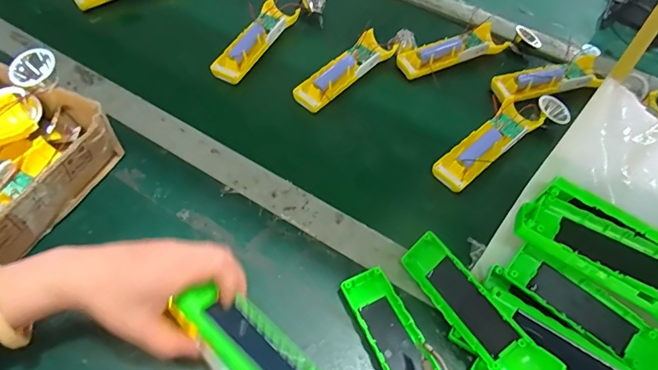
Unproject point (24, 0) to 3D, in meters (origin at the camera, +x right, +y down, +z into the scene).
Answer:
(-0.508, -0.308, 0.698)

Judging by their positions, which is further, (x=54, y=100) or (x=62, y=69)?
(x=62, y=69)

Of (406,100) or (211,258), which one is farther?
(406,100)

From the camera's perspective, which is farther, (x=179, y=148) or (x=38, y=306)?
(x=179, y=148)

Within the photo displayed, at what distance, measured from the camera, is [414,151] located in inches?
21.87

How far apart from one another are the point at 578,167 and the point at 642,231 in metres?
0.074

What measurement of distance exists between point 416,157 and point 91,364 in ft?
1.386

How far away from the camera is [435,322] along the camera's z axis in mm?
387

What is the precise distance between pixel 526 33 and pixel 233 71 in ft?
1.411

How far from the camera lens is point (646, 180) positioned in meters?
0.378

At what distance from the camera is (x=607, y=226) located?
362 mm

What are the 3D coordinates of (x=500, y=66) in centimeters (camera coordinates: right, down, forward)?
(25.7, -17.8, 62.7)

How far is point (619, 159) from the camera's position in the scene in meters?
0.373

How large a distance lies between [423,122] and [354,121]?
0.302 ft

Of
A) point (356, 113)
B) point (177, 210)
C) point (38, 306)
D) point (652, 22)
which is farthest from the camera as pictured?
point (356, 113)

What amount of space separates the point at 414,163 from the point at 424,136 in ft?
0.125

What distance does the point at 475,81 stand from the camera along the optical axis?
0.598 metres

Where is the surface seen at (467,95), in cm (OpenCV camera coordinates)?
(19.5, -12.6, 58.6)

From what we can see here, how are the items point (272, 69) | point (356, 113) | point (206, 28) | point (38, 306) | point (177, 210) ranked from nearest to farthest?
point (38, 306), point (177, 210), point (356, 113), point (272, 69), point (206, 28)

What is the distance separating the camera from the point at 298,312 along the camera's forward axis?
0.392 meters

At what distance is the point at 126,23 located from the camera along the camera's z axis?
0.664 meters

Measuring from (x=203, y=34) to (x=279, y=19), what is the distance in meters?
0.227

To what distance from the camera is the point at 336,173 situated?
0.561 metres
